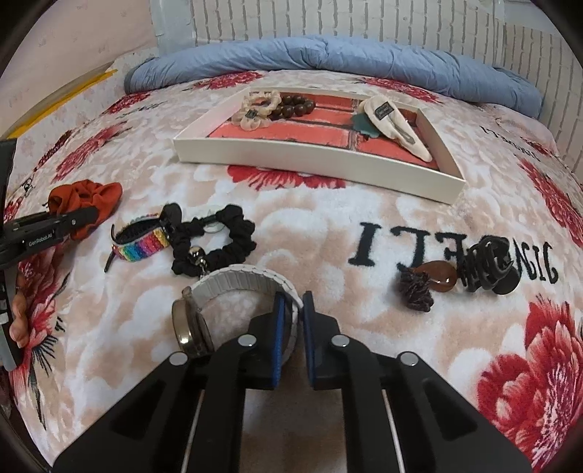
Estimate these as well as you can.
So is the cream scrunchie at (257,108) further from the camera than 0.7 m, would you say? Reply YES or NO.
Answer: NO
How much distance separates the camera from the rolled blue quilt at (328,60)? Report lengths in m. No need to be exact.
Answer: Somewhere near 0.61 m.
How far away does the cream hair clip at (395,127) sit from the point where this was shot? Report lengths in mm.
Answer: That's 264 mm.
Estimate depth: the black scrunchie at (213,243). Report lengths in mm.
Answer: Around 167 mm.
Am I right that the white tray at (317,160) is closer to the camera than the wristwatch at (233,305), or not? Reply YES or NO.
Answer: NO
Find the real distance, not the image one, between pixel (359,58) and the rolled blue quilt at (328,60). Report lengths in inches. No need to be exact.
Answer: About 4 in.
